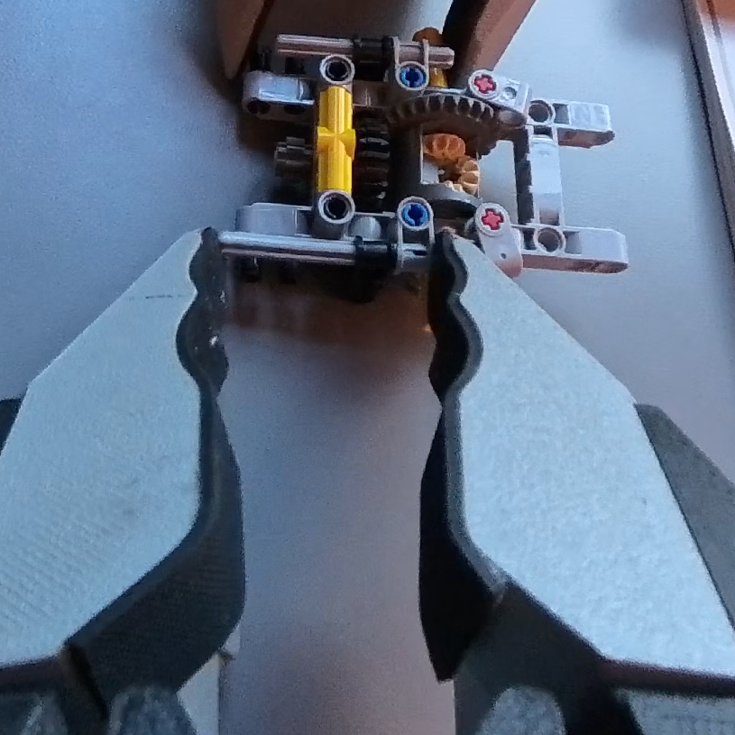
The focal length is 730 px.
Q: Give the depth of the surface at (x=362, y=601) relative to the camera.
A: 0.150 meters
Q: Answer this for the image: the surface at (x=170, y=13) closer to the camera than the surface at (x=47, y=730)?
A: no
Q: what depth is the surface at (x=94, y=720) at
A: 0.066 meters
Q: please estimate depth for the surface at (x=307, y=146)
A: 0.154 meters
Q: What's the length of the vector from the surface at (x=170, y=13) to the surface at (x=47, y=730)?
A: 0.153 meters
